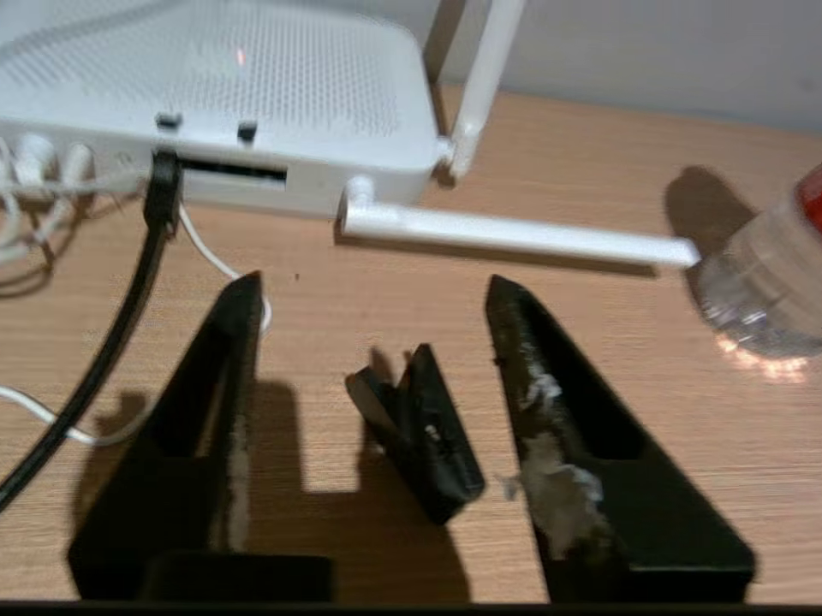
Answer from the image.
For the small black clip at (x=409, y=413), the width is 1 inch.
